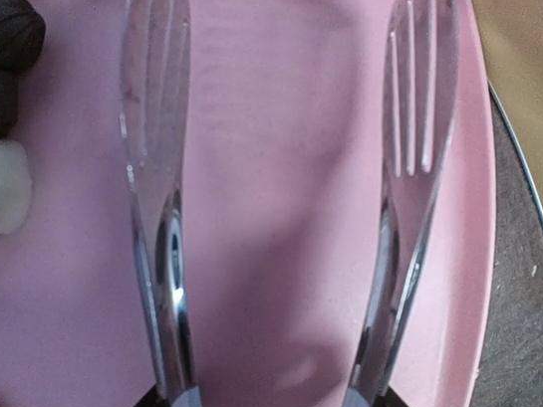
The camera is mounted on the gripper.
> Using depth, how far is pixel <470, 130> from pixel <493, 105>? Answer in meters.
0.027 meters
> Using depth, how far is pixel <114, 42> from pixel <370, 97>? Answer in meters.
0.081 meters
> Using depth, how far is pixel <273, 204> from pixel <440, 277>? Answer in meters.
0.063 meters
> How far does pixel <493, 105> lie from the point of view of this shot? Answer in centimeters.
10.7 centimeters
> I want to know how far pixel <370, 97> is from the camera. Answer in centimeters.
9.8 centimeters
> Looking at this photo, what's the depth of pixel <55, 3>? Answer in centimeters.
8.4 centimeters
